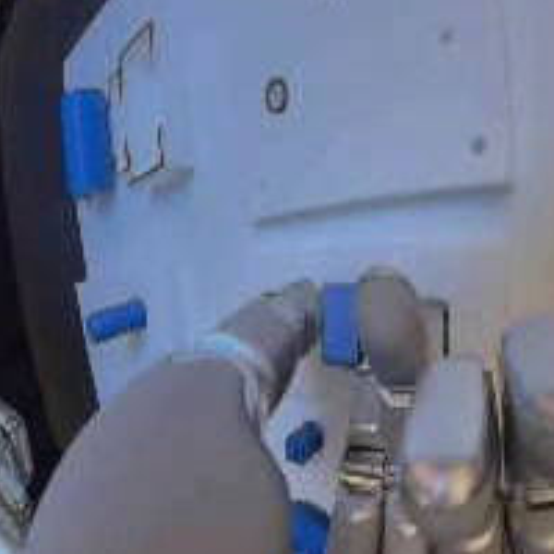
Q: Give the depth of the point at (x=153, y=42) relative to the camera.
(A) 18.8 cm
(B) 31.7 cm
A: (A) 18.8 cm
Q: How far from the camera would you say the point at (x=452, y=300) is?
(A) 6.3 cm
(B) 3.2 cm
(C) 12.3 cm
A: (C) 12.3 cm
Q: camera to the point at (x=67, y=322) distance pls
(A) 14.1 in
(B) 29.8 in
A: (A) 14.1 in
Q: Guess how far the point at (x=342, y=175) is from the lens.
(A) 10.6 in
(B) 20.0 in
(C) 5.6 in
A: (C) 5.6 in
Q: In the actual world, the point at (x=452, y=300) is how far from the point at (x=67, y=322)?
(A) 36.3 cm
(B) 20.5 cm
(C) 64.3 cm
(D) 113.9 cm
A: (A) 36.3 cm
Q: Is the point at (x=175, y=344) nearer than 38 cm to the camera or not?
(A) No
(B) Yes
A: (B) Yes
